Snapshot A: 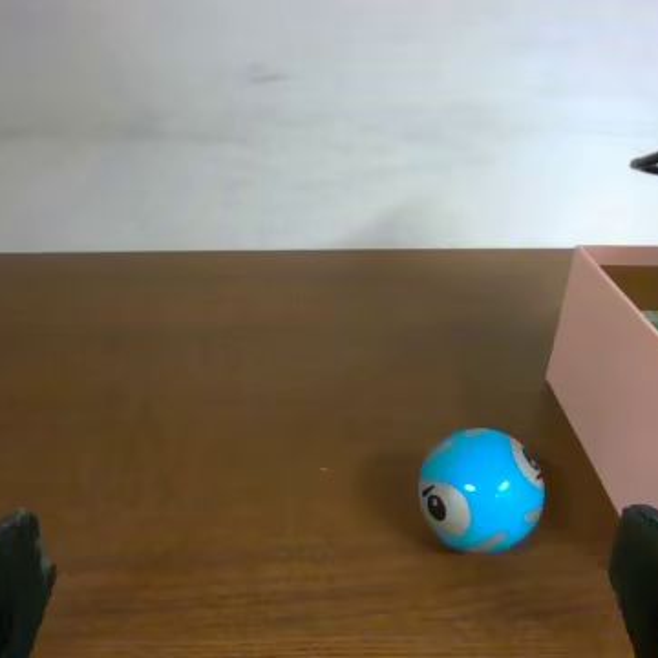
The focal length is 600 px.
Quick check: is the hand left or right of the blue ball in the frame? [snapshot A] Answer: Left.
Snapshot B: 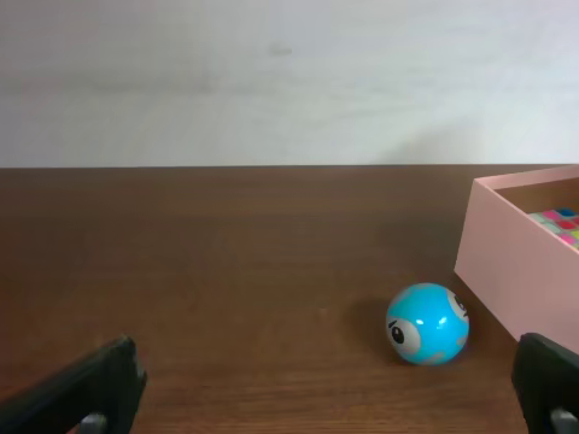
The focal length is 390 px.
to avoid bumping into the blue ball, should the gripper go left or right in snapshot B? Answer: Left.
